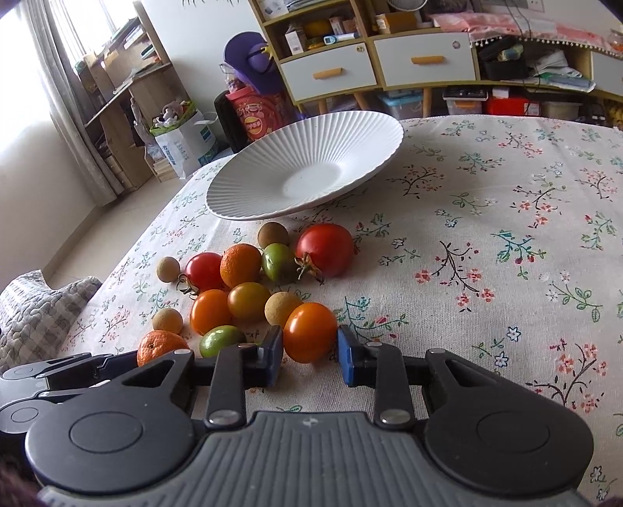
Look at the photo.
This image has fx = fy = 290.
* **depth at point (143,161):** 184cm
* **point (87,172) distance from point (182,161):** 96cm
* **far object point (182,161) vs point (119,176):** Point (119,176)
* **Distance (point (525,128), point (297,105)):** 106cm
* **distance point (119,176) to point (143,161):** 22cm
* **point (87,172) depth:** 161cm
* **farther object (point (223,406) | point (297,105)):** Point (297,105)
